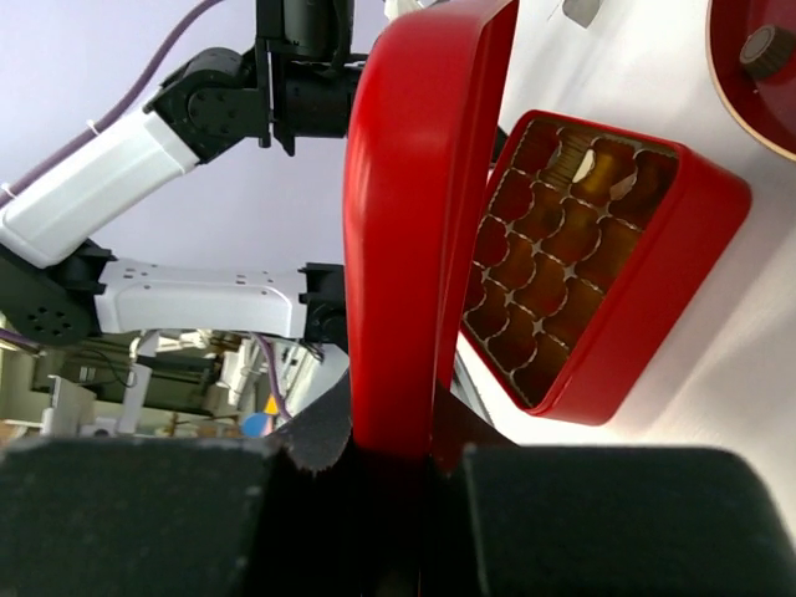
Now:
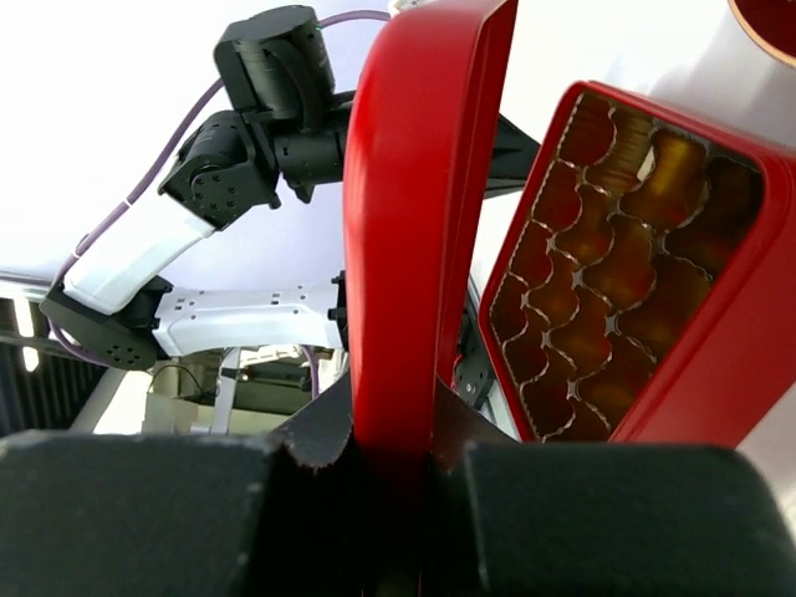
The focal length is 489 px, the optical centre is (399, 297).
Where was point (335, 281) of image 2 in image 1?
[302, 271]
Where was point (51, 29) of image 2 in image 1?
out of view
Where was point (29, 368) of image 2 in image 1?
out of view
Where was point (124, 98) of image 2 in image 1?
[56, 49]
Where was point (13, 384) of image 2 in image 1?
out of view
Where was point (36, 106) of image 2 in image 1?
out of view
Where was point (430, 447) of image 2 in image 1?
on the gripper
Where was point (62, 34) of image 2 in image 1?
out of view
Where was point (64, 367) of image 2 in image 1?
out of view
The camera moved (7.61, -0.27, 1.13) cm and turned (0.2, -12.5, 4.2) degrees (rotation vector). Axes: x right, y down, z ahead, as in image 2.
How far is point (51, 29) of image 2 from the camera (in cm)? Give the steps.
Same point in image 1: out of view, so can't triangulate
Depth by eye ≈ 64.0 cm
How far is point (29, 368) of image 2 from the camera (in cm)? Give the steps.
Same point in image 1: out of view, so can't triangulate
Depth by eye ≈ 358.3 cm
